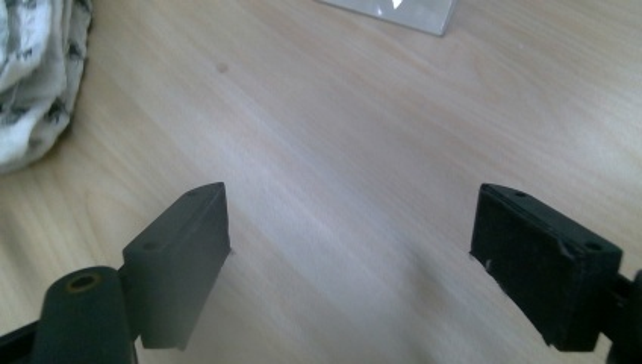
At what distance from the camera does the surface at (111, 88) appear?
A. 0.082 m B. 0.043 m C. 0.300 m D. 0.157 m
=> D
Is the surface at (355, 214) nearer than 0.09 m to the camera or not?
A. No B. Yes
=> A
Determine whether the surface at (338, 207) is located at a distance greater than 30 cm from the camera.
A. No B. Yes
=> A
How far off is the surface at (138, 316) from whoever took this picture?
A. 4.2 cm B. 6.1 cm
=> B
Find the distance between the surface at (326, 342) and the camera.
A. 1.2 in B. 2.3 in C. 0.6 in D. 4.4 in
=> D
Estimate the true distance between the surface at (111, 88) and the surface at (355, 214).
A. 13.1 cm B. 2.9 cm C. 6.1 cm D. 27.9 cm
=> A
